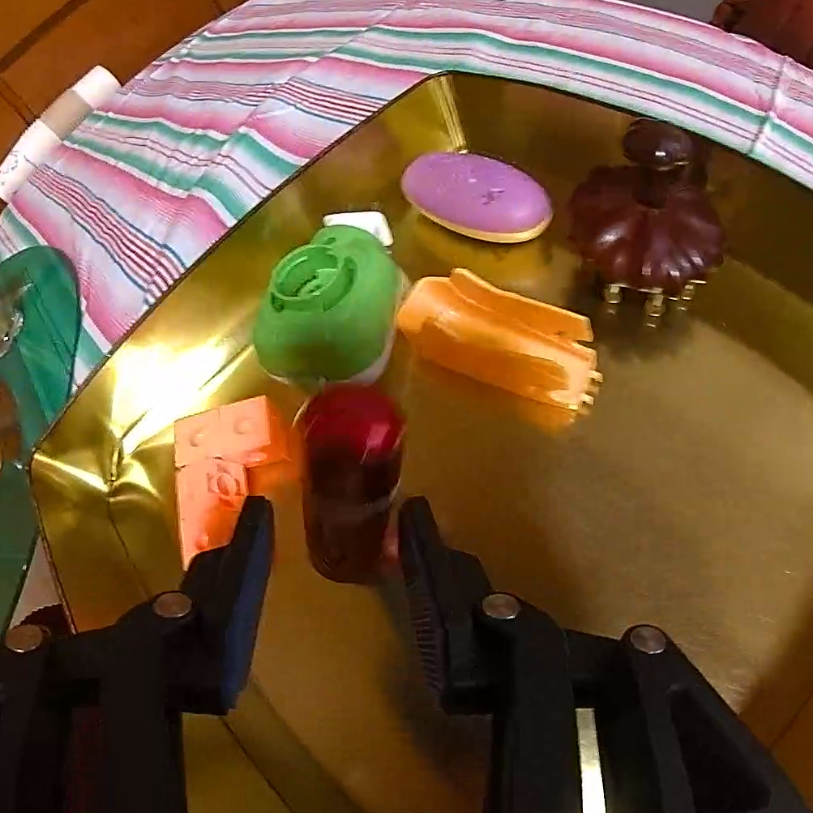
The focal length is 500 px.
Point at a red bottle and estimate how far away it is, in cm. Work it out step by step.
Position in the image: (353, 477)
Edge pixels: (301, 485), (399, 485)
Apparent size = 399 - 301 = 98 px
True size ≈ 2.2 cm
Distance from the camera = focal length × true size / apparent size = 500 × 2.2 / 98 = 11.2 cm
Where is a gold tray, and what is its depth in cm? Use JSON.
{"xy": [742, 502], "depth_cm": 11.5}
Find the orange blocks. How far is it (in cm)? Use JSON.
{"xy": [220, 461], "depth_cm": 17.3}
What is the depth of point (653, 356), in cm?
15.0
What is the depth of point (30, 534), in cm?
23.9
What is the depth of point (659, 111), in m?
0.200
